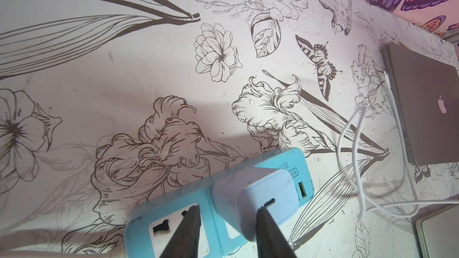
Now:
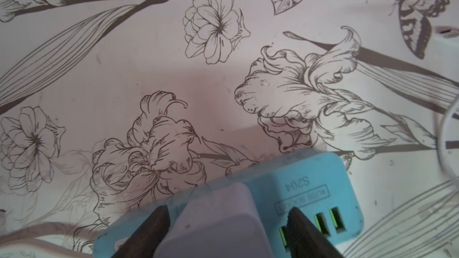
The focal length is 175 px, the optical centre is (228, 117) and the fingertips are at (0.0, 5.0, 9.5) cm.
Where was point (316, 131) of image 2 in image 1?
[281, 138]
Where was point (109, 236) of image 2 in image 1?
[144, 219]
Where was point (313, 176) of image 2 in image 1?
[290, 162]
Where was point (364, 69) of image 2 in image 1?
[303, 102]
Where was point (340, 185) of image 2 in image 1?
[303, 168]
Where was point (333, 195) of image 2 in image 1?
[300, 174]
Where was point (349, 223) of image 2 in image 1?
[308, 191]
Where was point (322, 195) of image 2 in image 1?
[295, 174]
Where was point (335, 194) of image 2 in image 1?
[300, 173]
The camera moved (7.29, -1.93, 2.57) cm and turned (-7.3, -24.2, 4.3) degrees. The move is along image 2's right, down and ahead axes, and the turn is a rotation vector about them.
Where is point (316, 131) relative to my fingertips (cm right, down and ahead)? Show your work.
Match in image 1: (281, 138)
Lens distortion: small
With the camera's turn undone = (281, 138) rotated by (7.3, 24.2, -4.3) degrees = (381, 109)
Disparity in x = 381 - 316 = 65 px
Pixels from centre = 381 - 228 = 153 px
Depth = (focal length * move right - pixels from centre * move ahead) / disparity = (175 * 7.29 - 153 * 2.57) / 65 = (1275.75 - 393.21) / 65 = 882.54 / 65 = 13.6 cm
Right of the camera = (x - centre x) * depth / focal length = (316 - 228) * 13.6 / 175 = 6.8 cm
Down from the camera = (y - centre y) * depth / focal length = (131 - 117) * 13.6 / 175 = 1.1 cm
Offset = (right, down, depth) - fingertips = (6.8, 1.1, 13.6) - (0.0, 5.0, 9.5) = (6.8, -3.9, 4.1) cm
Between the fingers? no
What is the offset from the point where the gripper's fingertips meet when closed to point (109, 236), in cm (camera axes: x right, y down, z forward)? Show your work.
Match in image 1: (144, 219)
Lens distortion: small
With the camera's turn undone = (144, 219) rotated by (7.3, 24.2, -4.3) degrees = (232, 186)
Disparity in x = 232 - 109 = 123 px
Pixels from centre = 232 - 228 = 4 px
Depth = (focal length * move right - pixels from centre * move ahead) / disparity = (175 * 7.29 - 4 * 2.57) / 123 = (1275.75 - 10.28) / 123 = 1265.47 / 123 = 10.3 cm
Right of the camera ≈ -7.0 cm
Down from the camera ≈ 6.6 cm
Offset = (right, down, depth) - fingertips = (-7.0, 6.6, 10.3) - (0.0, 5.0, 9.5) = (-7.0, 1.6, 0.8) cm
Between the fingers? no
